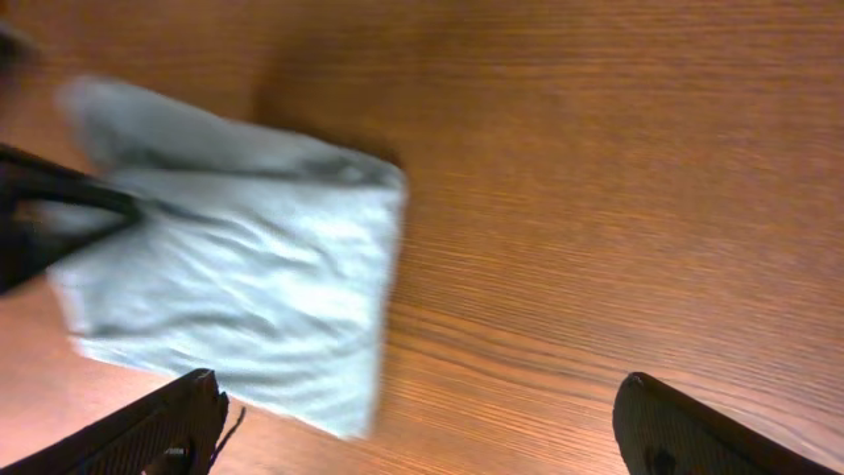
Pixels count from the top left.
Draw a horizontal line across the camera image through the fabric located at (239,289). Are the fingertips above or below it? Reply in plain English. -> In the camera image, the fingertips are below the fabric located at (239,289).
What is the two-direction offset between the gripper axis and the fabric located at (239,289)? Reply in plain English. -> Aligning the claw with the fabric located at (239,289) in the tool frame takes 12.6 cm to the left and 8.7 cm down.
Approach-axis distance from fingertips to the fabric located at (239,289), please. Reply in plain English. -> The approach depth from the fingertips to the fabric located at (239,289) is about 18.3 cm.
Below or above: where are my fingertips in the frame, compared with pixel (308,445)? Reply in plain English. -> In the frame, the fingertips are above pixel (308,445).
